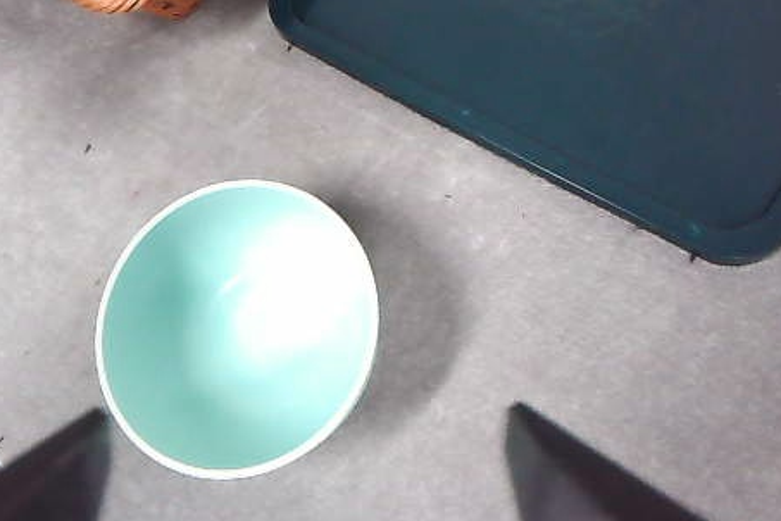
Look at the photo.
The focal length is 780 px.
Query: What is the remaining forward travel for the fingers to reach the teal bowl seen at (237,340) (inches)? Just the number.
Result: 8.7
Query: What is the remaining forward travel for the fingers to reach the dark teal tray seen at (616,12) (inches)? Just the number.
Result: 10.5
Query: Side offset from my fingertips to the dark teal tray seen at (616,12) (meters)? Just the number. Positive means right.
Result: 0.141
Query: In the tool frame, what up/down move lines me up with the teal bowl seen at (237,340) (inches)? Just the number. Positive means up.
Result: -4.1
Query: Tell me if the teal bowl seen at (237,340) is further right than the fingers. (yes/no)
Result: No
